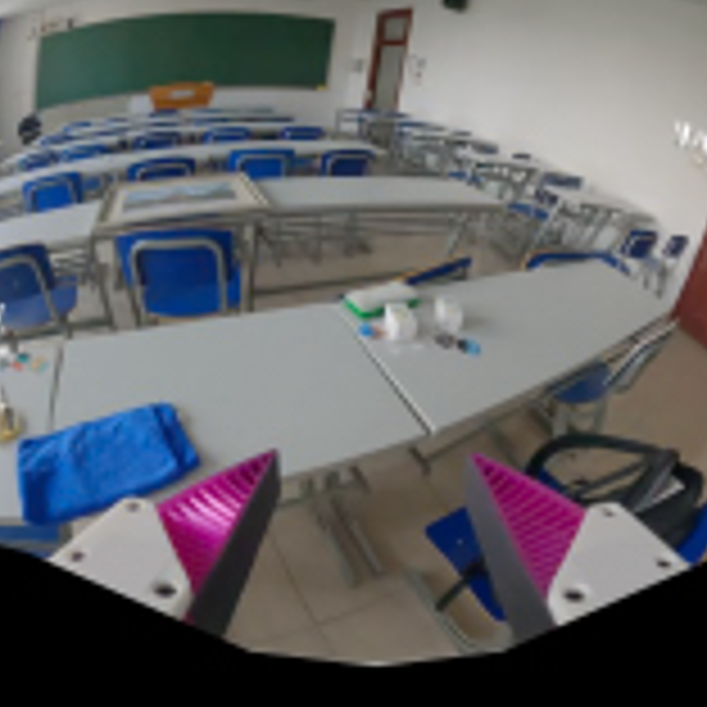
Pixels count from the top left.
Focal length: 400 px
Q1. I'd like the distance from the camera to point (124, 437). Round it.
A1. 51 centimeters

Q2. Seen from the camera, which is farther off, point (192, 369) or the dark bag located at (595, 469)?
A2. the dark bag located at (595, 469)

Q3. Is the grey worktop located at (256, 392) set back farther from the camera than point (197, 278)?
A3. no

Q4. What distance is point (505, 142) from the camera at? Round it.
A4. 413 centimeters

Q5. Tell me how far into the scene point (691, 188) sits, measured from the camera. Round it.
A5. 241 centimeters

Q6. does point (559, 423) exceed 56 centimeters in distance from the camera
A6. yes

